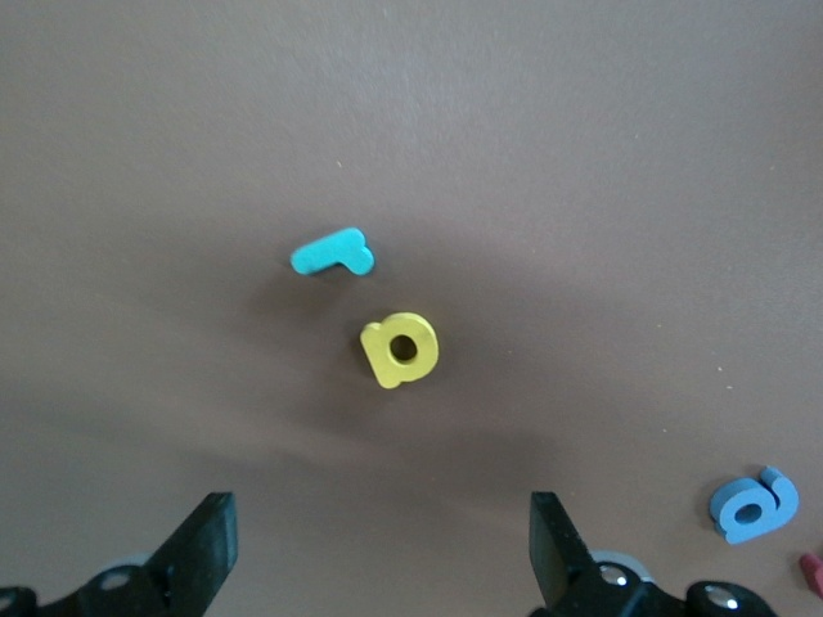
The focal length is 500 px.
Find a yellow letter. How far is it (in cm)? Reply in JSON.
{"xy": [406, 333], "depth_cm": 17.9}
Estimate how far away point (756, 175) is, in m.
0.175
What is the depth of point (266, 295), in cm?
17.9
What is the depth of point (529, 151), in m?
0.170
